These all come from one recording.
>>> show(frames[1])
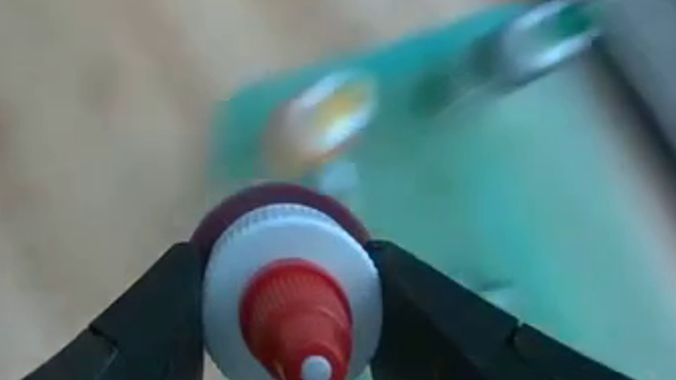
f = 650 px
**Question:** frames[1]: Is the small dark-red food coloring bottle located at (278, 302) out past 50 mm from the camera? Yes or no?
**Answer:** yes

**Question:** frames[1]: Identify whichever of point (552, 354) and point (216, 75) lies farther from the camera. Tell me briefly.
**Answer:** Point (216, 75), I'd say.

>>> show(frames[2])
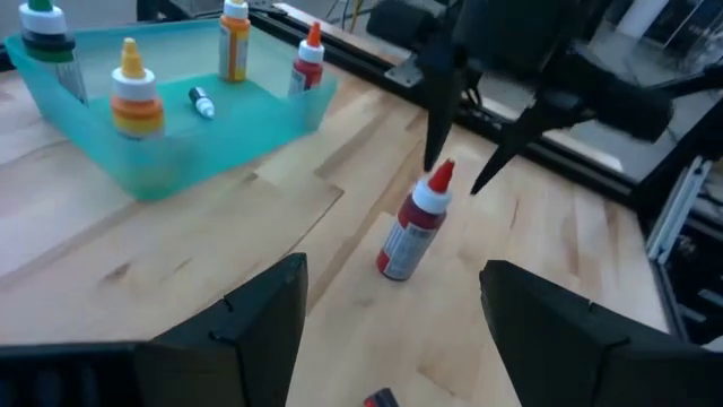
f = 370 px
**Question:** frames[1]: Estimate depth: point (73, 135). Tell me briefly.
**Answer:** Estimated at 334 mm.

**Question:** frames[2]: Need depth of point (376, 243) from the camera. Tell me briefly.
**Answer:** The camera is 355 mm from point (376, 243).

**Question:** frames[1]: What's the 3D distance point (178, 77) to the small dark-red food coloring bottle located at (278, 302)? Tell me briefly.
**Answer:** Approximately 296 mm.

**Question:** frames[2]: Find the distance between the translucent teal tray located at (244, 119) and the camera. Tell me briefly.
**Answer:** That's 336 mm.

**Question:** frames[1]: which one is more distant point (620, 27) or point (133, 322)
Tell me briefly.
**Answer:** I'd go with point (620, 27).

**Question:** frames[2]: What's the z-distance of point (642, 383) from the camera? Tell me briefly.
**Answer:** Roughly 54 mm from the viewpoint.

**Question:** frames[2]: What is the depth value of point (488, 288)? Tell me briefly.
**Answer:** It's roughly 101 mm from the lens.

